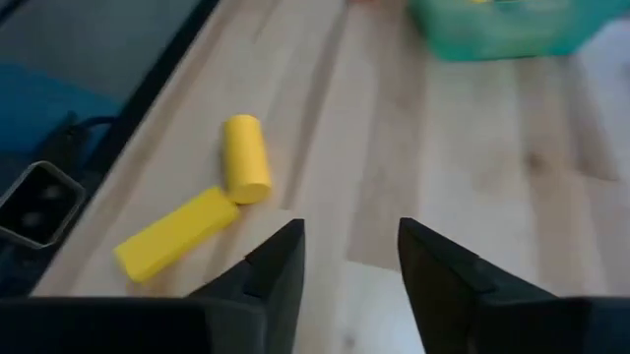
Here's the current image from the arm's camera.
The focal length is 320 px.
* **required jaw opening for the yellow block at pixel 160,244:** 26 millimeters.
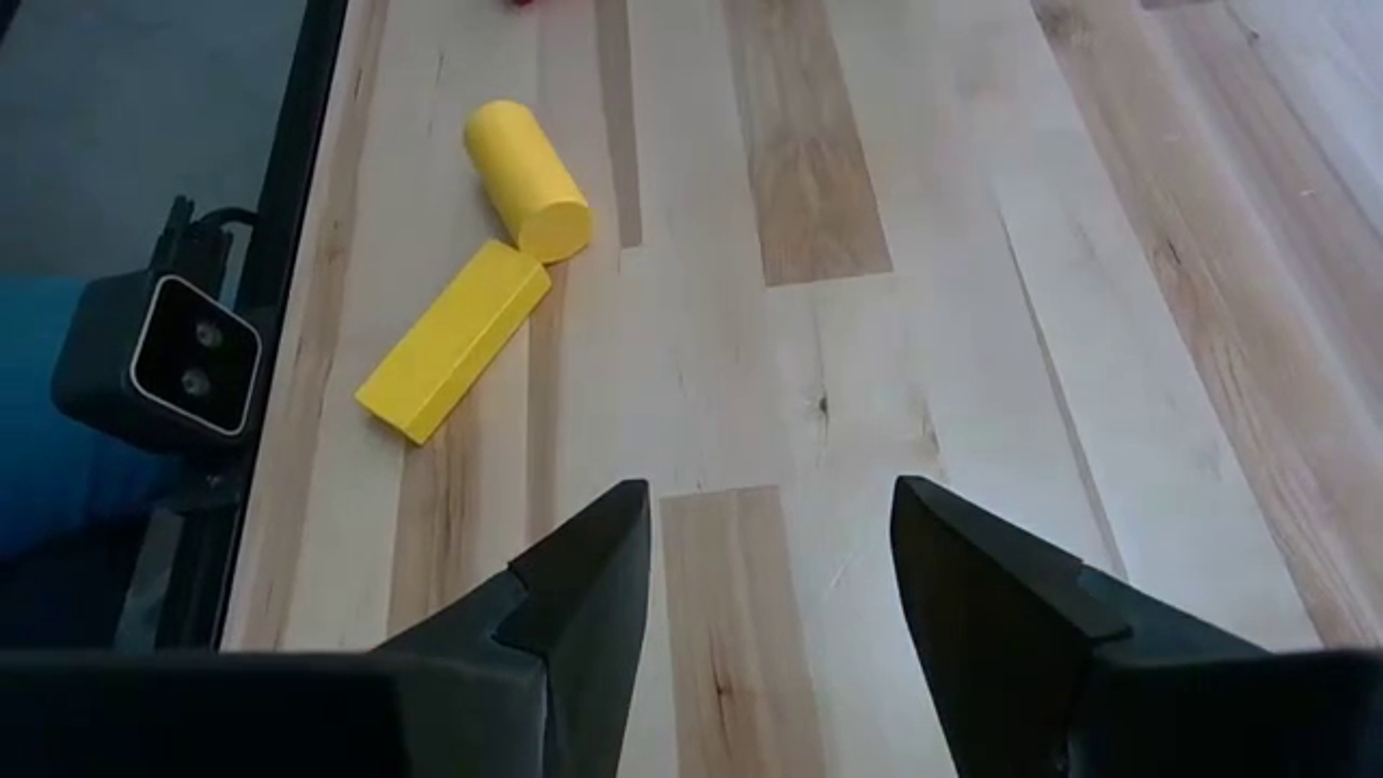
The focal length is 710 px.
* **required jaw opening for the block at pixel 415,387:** 28 millimeters.
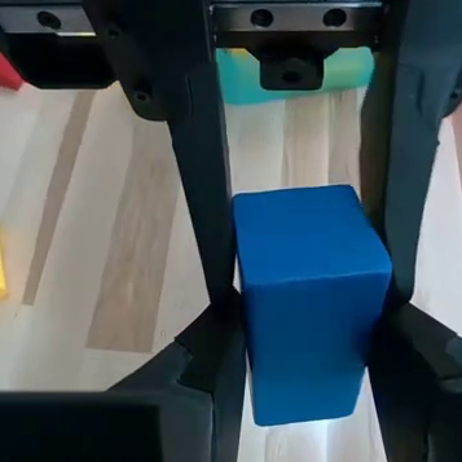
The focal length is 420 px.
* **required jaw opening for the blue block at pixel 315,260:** 28 millimeters.
